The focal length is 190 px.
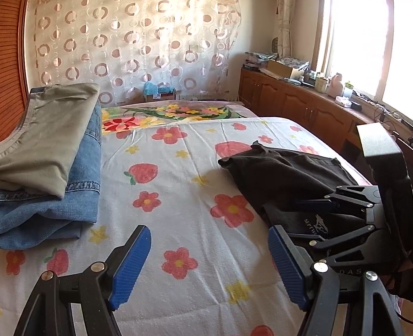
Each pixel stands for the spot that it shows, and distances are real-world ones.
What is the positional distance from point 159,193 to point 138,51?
1792 millimetres

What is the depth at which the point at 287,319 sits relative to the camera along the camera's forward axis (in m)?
0.12

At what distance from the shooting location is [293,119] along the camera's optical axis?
1459 millimetres

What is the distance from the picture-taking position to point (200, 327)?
11.4cm

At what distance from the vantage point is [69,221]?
0.15 metres

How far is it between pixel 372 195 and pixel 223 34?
2032 millimetres

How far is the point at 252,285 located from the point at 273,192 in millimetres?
118

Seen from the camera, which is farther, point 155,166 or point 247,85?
point 247,85

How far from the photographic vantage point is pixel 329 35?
1.20m

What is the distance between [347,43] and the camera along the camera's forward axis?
1099mm

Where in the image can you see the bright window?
[385,54]

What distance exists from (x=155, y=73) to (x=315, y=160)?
178.3cm

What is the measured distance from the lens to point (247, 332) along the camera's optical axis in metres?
0.11

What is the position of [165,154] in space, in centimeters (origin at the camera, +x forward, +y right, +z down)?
(30.3, -6.6, -2.2)

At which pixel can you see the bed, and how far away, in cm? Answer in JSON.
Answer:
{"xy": [182, 169], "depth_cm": 27.5}

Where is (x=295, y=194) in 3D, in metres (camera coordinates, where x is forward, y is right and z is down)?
(0.217, 0.108, 0.030)

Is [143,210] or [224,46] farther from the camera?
[224,46]

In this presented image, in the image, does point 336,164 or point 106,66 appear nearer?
point 336,164

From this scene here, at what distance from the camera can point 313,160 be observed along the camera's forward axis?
1.069 feet

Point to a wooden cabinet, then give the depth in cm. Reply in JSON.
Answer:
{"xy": [301, 104], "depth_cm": 135.5}
